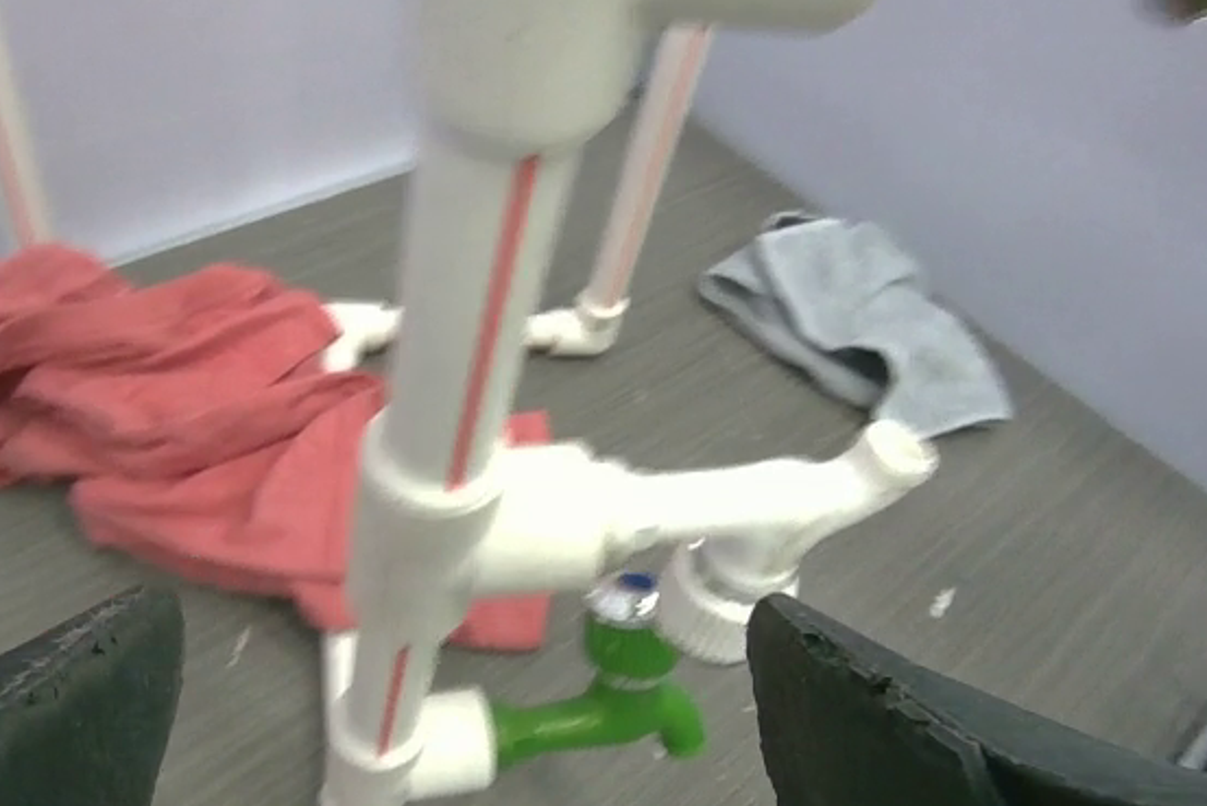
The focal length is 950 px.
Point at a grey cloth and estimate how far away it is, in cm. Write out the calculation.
Location: (819, 291)
Opposite edges: (757, 235), (982, 422)
Apparent size = √((982 − 757)² + (422 − 235)²) = 293 px
Real size ≈ 22.2 cm
Depth = focal length × real size ÷ apparent size = 950 × 22.2 ÷ 293 = 72.0 cm
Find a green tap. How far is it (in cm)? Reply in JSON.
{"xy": [634, 706], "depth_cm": 34.9}
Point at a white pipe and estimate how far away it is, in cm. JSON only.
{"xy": [16, 156], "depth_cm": 51.2}
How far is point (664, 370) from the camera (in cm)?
71.0
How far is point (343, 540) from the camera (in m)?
0.516
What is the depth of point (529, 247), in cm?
15.3
